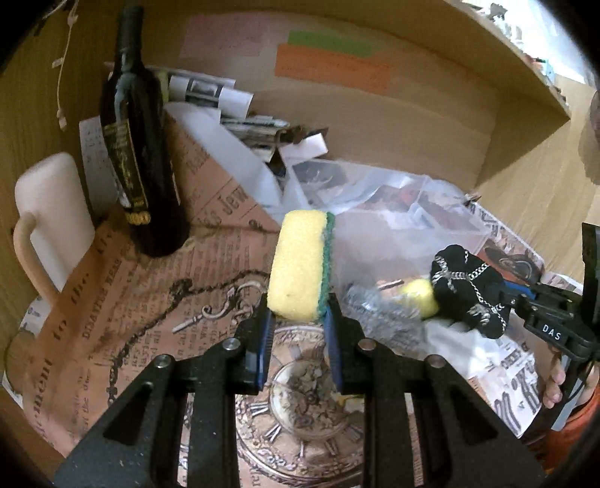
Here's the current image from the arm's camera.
**Find the depth of the dark wine bottle. (in inches) Just the number.**
6.7

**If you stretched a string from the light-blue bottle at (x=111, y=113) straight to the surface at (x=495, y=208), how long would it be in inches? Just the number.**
light-blue bottle not visible

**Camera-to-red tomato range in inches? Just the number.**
not in frame

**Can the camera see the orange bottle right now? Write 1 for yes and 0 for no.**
0

**Find the bin. Give the pixel, then the depth in inches.**
(x=394, y=225), 13.3 inches

